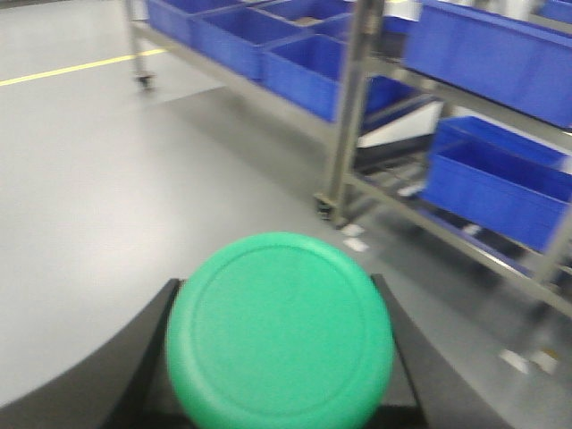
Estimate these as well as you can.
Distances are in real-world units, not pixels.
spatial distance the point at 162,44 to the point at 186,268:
120 cm.
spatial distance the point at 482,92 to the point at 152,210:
121 cm.
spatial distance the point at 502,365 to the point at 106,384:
146 cm.
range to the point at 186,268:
150 cm.
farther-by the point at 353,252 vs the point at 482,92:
55 cm.
